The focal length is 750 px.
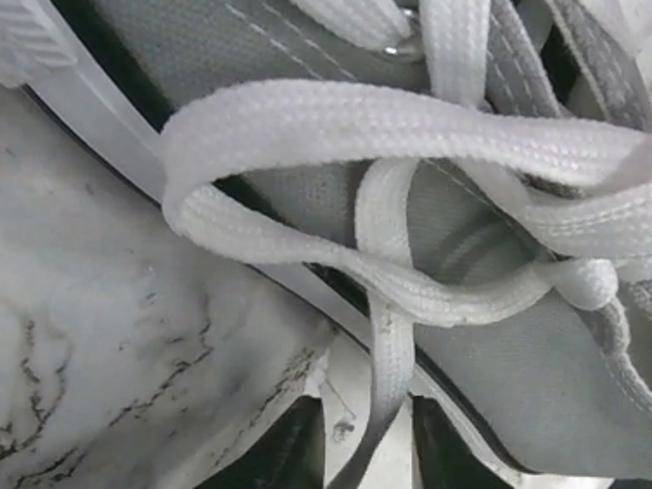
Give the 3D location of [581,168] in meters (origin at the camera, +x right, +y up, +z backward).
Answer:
(0.030, 0.009, -0.087)

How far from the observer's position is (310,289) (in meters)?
0.15

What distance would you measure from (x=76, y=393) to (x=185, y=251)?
0.101ft

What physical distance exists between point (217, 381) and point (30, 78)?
71mm

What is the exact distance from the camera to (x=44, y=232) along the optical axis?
0.12 metres

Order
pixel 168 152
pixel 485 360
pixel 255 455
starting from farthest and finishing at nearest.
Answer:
pixel 485 360 > pixel 255 455 > pixel 168 152

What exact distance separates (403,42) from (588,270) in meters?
0.04

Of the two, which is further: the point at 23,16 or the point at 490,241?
the point at 490,241

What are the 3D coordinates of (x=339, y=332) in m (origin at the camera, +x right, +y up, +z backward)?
(0.003, -0.020, -0.169)

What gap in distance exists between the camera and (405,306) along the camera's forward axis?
0.12m

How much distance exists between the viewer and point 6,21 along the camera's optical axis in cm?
9.1

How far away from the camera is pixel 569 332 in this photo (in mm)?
145

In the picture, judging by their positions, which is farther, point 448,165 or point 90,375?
point 90,375

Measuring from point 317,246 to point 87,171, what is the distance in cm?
4.1

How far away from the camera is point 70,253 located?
12.5 centimetres

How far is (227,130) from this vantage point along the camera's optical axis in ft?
0.26

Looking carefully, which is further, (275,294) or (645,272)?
(275,294)

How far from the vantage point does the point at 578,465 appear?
17.9 cm

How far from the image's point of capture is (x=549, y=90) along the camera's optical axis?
10.2 centimetres

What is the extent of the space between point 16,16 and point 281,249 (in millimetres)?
41

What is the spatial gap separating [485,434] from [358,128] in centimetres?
11.7

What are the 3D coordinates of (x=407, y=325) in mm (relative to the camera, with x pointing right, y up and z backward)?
(14, -14, -126)

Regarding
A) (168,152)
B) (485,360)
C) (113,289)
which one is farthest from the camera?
(485,360)
